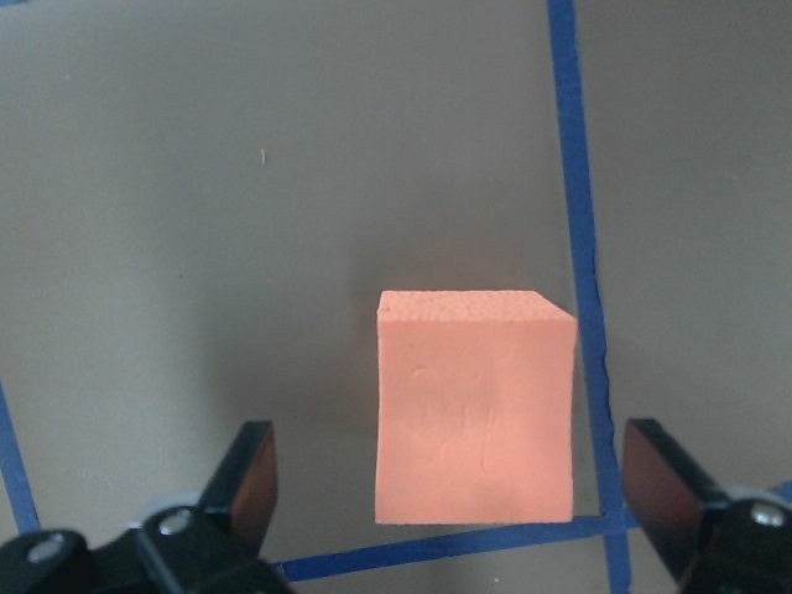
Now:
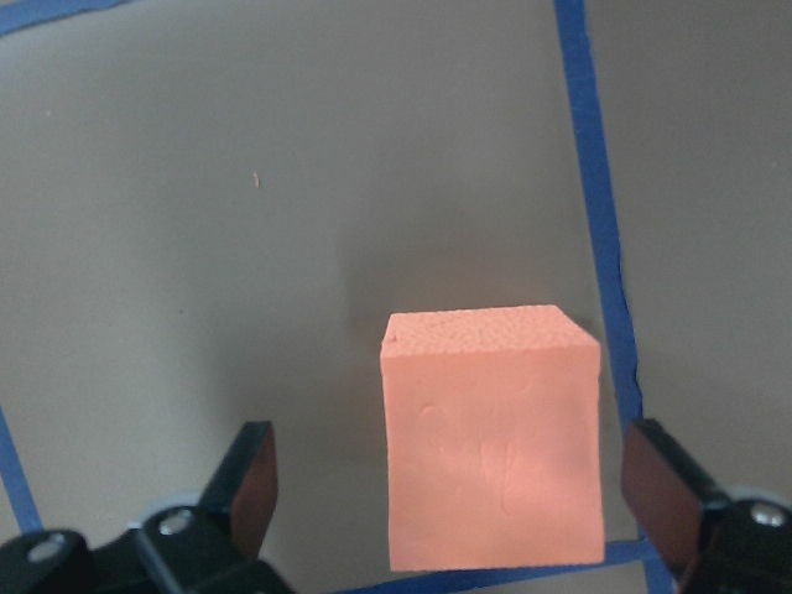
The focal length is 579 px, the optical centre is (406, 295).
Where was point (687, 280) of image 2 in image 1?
[654, 276]
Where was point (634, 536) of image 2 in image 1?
[596, 512]
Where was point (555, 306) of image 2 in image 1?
[534, 292]
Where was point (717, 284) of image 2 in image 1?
[681, 281]
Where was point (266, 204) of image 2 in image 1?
[271, 184]
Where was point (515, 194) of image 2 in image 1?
[503, 189]
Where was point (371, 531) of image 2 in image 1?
[352, 500]
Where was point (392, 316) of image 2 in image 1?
[384, 292]
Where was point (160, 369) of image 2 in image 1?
[158, 335]
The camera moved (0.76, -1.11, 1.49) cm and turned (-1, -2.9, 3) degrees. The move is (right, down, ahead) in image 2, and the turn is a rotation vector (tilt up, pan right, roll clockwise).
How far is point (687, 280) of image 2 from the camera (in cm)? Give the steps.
In image 1: (654, 276)
Lens distortion: small
With the camera's turn undone = (654, 276) rotated by (1, 2.9, -3) degrees = (688, 251)
Disparity in y = 251 - 280 = -29 px
Pixels from centre = 251 - 295 = -44 px
Depth = (focal length * move down - pixels from centre * move ahead) / disparity = (579 * (-1.11) - (-44) * 1.49) / (-29) = (-642.69 - (-65.56)) / (-29) = -577.13 / (-29) = 19.9 cm
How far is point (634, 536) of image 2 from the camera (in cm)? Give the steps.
In image 1: (596, 512)
Lens distortion: small
With the camera's turn undone = (596, 512) rotated by (1, 2.9, -3) degrees = (639, 493)
Disparity in y = 493 - 536 = -43 px
Pixels from centre = 493 - 295 = 198 px
Depth = (focal length * move down - pixels from centre * move ahead) / disparity = (579 * (-1.11) - 198 * 1.49) / (-43) = (-642.69 - 295.02) / (-43) = -937.71 / (-43) = 21.8 cm
